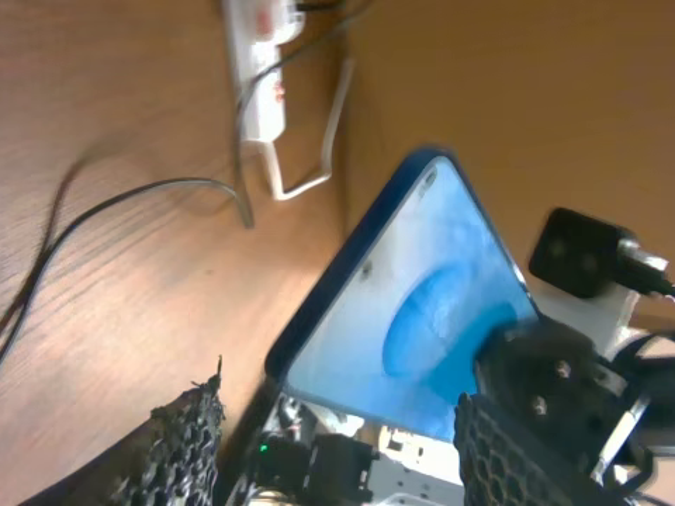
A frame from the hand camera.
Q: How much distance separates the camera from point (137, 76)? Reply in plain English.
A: About 13.3 inches from the camera.
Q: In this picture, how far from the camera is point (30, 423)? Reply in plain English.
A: Roughly 11.2 inches.
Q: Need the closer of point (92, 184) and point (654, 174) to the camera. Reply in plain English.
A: Point (92, 184) is in front.
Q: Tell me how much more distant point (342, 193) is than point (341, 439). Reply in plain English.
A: by 18.4 inches
